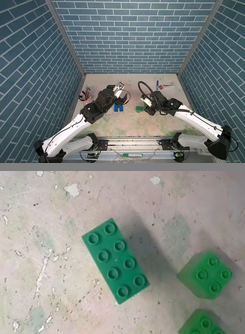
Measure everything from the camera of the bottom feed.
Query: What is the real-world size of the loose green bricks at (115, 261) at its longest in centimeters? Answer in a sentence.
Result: That's around 6.3 centimetres.
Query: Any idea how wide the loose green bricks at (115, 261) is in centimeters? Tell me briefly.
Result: roughly 3.2 centimetres
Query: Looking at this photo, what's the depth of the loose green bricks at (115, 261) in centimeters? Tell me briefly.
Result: Maybe 20.9 centimetres.
